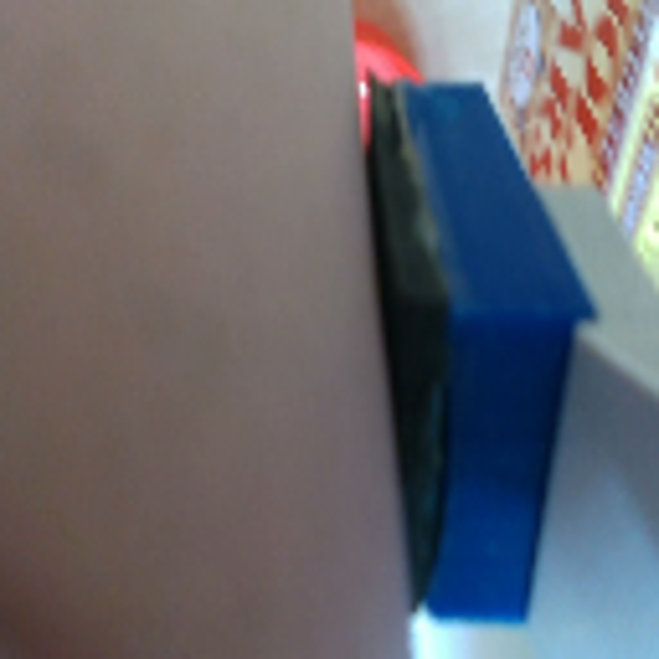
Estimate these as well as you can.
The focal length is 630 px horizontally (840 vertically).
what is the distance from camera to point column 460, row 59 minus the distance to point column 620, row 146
Approx. 9.2 centimeters.
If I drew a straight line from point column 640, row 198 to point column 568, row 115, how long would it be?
Approx. 3.9 centimeters.
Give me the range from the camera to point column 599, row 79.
Approx. 21.4 centimeters.
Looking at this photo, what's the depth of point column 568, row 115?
Approx. 23.6 centimeters.
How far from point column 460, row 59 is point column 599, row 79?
Approx. 9.4 centimeters.
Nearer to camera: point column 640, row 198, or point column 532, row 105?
Point column 640, row 198.
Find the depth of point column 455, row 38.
Approx. 29.3 centimeters.
